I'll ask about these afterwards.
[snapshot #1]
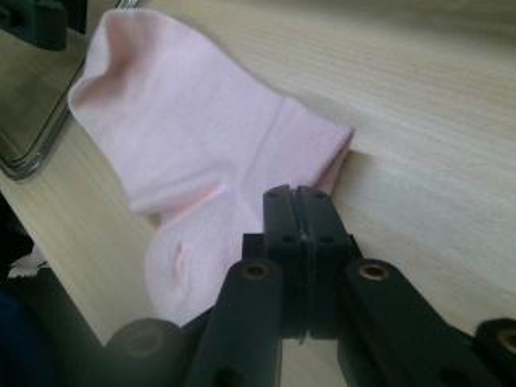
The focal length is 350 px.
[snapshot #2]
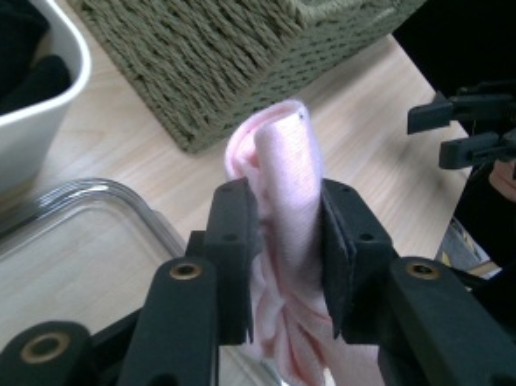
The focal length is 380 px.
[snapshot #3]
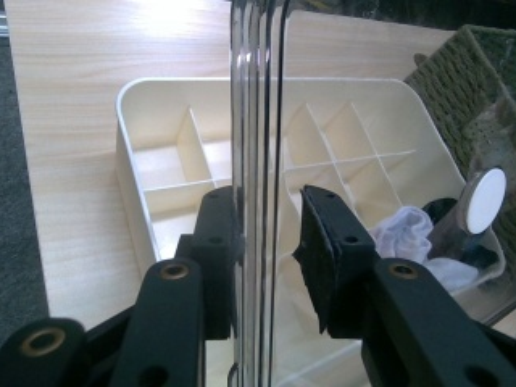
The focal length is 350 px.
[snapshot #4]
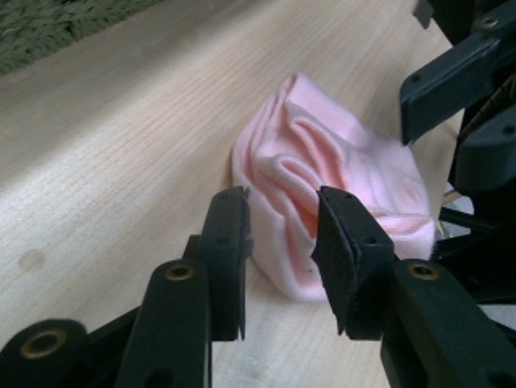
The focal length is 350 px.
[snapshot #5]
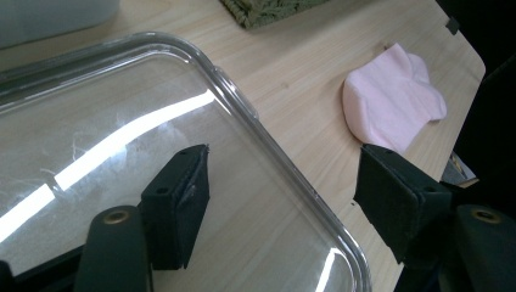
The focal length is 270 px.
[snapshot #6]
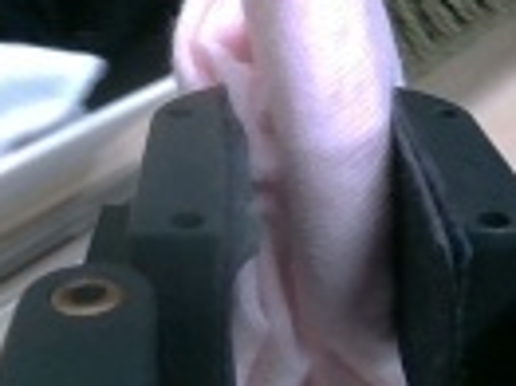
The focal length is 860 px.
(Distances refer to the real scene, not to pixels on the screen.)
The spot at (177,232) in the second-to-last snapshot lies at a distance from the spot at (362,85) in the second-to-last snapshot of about 21 cm.
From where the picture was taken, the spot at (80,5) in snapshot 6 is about 20 cm away.
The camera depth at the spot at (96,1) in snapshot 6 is 20 cm.
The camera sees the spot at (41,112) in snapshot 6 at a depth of 16 cm.
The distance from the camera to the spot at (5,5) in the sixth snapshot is 19 cm.
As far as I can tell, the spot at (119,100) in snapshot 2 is 23 cm from the camera.
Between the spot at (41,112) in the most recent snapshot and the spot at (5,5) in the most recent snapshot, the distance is 4 cm.
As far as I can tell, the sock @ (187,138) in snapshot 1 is 16 cm from the camera.
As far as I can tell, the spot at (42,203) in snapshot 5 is 10 cm from the camera.
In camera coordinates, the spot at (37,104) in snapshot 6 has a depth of 16 cm.
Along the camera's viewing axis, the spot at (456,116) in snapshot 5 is 30 cm out.
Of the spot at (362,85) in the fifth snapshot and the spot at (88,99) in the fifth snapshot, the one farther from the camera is the spot at (362,85) in the fifth snapshot.
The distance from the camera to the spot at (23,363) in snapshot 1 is 24 cm.
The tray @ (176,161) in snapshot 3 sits 29 cm from the camera.
